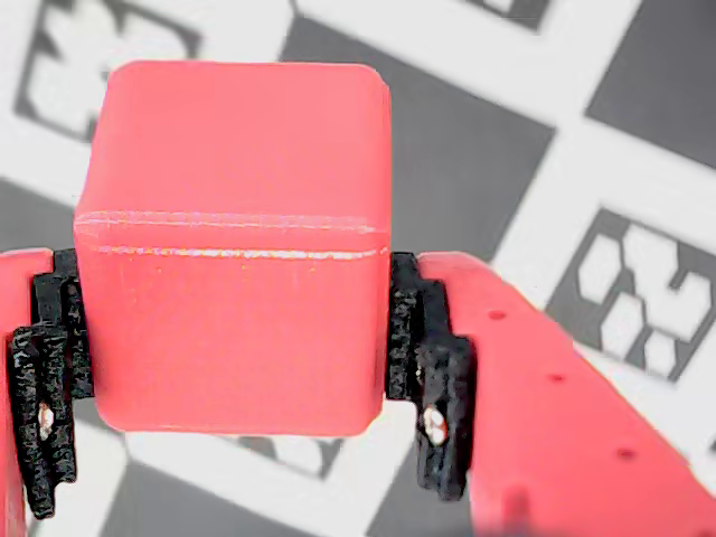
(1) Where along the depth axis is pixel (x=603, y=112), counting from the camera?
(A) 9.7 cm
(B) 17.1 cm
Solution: B
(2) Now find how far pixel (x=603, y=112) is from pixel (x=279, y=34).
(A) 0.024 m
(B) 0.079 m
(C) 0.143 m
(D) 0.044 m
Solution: B
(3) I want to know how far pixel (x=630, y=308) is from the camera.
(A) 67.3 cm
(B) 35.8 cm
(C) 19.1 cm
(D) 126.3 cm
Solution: C
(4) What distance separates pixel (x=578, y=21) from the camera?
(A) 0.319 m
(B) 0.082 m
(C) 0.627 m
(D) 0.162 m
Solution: D
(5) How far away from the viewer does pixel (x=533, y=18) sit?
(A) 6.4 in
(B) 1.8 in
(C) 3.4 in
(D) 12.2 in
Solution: A
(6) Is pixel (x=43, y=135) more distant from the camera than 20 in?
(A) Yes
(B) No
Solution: B
